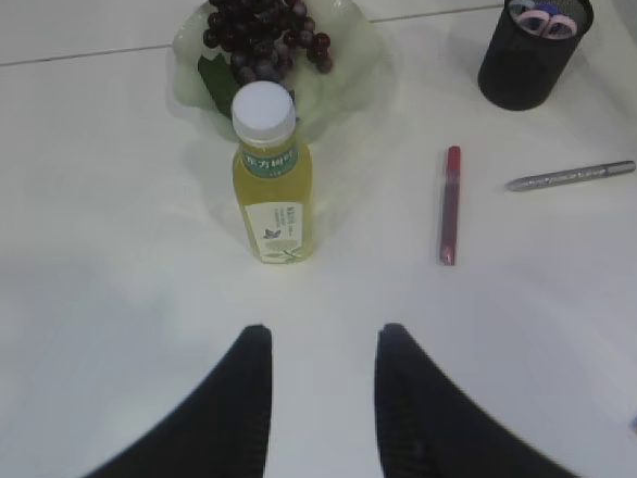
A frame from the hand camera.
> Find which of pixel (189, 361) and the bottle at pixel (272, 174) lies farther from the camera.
Pixel (189, 361)
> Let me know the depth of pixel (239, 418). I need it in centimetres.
8 centimetres
